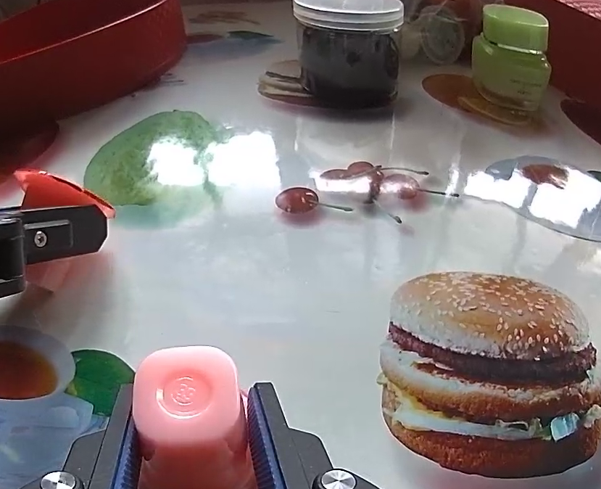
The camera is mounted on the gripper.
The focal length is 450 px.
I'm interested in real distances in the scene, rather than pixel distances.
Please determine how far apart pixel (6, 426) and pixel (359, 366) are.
around 12.6 cm
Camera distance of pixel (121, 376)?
around 14.0 cm
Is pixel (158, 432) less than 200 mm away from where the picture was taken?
yep
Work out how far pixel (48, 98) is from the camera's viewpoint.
around 25.7 cm
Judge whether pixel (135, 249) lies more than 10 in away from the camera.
nope
